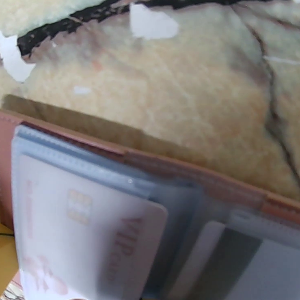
1. In the wrist cam view, is the white-and-pink credit card @ column 123, row 235 up or down from where the gripper points, and by how much? (Unit: inches)
up by 1.0
